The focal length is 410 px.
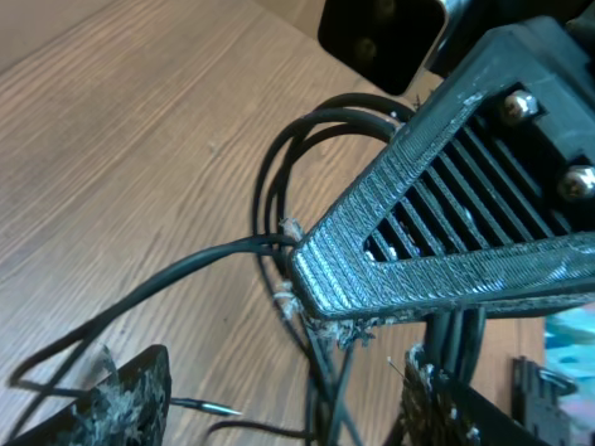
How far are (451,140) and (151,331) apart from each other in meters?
0.376

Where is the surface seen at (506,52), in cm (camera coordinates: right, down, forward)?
(4.7, -3.9, 9.3)

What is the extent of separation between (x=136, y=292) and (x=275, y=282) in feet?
0.504

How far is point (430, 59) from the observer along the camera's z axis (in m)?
0.135

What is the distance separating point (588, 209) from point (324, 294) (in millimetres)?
59

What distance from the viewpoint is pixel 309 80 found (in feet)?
2.264

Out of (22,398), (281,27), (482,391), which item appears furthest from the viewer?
(281,27)

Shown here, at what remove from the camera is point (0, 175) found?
0.415 m

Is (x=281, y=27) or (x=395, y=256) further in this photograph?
(x=281, y=27)

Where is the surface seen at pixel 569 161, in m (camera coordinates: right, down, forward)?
(0.059, -0.013, 0.088)

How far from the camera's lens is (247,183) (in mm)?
534

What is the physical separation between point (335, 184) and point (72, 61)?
385 millimetres

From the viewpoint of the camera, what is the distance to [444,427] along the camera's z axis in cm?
7.3

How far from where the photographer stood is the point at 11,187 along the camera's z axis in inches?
16.30

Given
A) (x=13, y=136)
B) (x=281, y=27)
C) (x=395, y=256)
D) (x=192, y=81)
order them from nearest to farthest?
(x=395, y=256)
(x=13, y=136)
(x=192, y=81)
(x=281, y=27)

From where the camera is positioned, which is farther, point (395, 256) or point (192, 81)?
point (192, 81)

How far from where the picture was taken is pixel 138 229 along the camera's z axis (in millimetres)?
445

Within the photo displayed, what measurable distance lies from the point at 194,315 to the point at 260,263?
3.90 inches

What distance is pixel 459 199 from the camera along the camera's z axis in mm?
91

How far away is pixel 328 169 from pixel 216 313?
0.911 feet

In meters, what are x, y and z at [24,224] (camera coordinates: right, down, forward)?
(-0.271, 0.002, 0.401)

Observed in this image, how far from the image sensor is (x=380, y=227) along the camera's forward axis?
8.7cm

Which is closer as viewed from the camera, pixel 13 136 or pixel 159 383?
pixel 159 383
